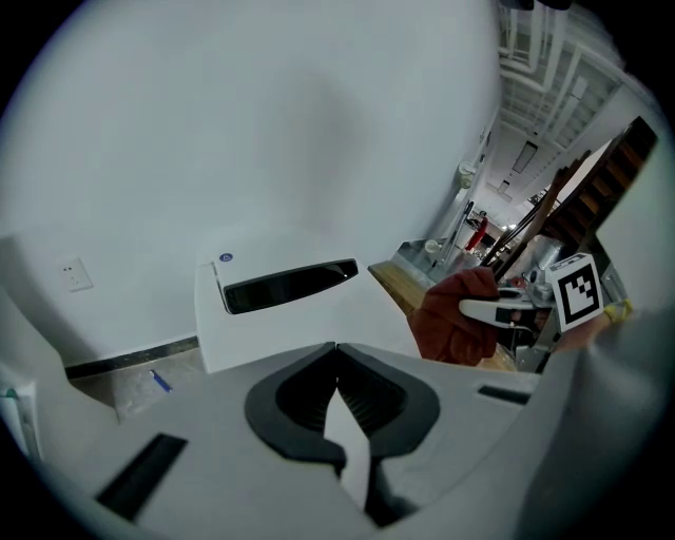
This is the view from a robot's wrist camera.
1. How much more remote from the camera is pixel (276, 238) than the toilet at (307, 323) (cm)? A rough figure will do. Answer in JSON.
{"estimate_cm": 9}
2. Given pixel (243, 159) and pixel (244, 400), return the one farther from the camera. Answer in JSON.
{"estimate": "pixel (243, 159)"}
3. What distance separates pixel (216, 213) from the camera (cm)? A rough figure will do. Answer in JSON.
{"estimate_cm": 30}
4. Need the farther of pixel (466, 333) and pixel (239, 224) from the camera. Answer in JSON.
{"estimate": "pixel (239, 224)"}
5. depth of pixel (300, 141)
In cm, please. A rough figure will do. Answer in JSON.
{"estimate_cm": 31}
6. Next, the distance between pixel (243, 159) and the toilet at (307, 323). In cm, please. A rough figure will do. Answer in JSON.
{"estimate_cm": 35}
